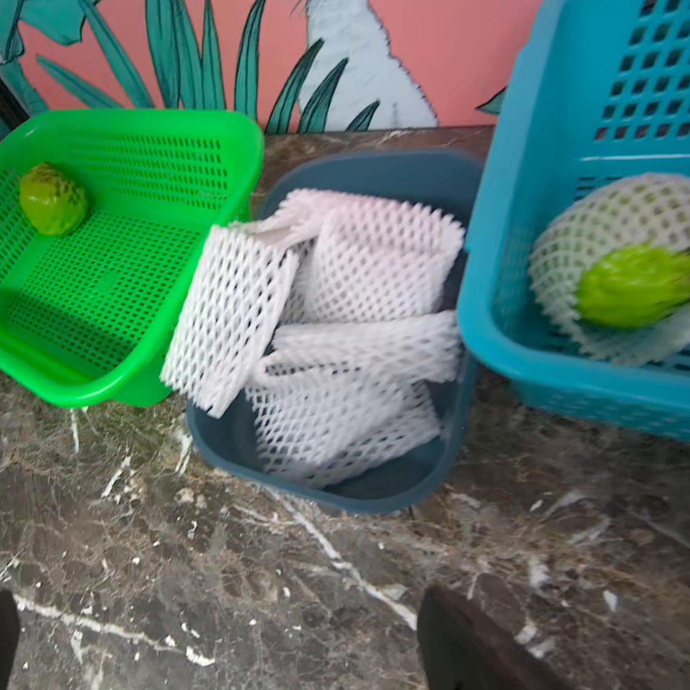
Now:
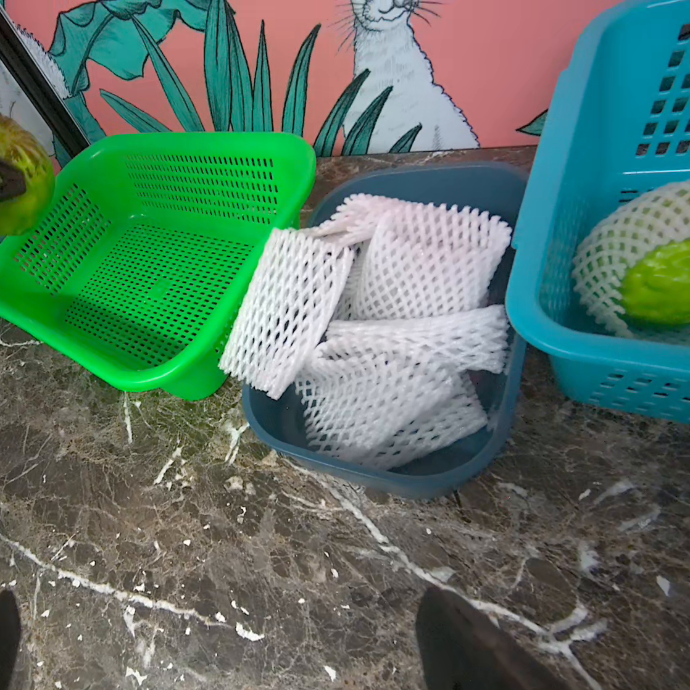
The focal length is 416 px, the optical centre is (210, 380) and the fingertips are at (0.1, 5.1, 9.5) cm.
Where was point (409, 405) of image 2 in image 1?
[358, 421]
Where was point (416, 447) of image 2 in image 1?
[369, 457]
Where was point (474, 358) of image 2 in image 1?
[426, 371]
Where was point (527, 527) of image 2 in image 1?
[480, 541]
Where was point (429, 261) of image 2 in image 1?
[378, 265]
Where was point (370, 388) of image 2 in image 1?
[319, 401]
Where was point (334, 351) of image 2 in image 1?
[279, 365]
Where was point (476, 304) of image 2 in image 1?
[428, 308]
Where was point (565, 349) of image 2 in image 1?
[514, 369]
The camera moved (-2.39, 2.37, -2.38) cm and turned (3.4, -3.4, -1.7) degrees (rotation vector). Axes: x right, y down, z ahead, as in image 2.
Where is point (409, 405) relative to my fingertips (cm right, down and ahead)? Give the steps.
In image 1: (358, 421)
Lens distortion: small
Without the rotation = (358, 421) rotated by (-3.4, 3.4, 1.7) degrees = (386, 452)
Parallax in y = 452 - 405 = 47 px
Pixels from centre = 452 - 380 = 72 px
Depth = (focal length * move down - pixels from centre * move ahead) / parallax = (416 * 2.37 - 72 * (-2.38)) / 47 = (985.92 - (-171.36)) / 47 = 1157.28 / 47 = 24.6 cm
Right of the camera = (x - centre x) * depth / focal length = (409 - 210) * 24.6 / 416 = 11.8 cm
Down from the camera = (y - centre y) * depth / focal length = (405 - 380) * 24.6 / 416 = 1.5 cm
From the fingertips = (right, down, depth) - fingertips = (11.8, 1.5, 24.6) - (0.1, 5.1, 9.5) = (11.7, -3.6, 15.1) cm
Would the fingertips close on that exact spot? no
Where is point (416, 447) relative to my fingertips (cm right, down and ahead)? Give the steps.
In image 1: (369, 457)
Lens distortion: small
Without the rotation = (369, 457) rotated by (-3.4, 3.4, 1.7) degrees = (398, 490)
Parallax in y = 490 - 447 = 43 px
Pixels from centre = 490 - 380 = 110 px
Depth = (focal length * move down - pixels from centre * move ahead) / parallax = (416 * 2.37 - 110 * (-2.38)) / 43 = (985.92 - (-261.8)) / 43 = 1247.72 / 43 = 29.0 cm
Right of the camera: about 14.4 cm
Down from the camera: about 4.4 cm
From the fingertips = (right, down, depth) - fingertips = (14.4, 4.4, 29.0) - (0.1, 5.1, 9.5) = (14.3, -0.7, 19.5) cm
Would the fingertips close on that exact spot? no
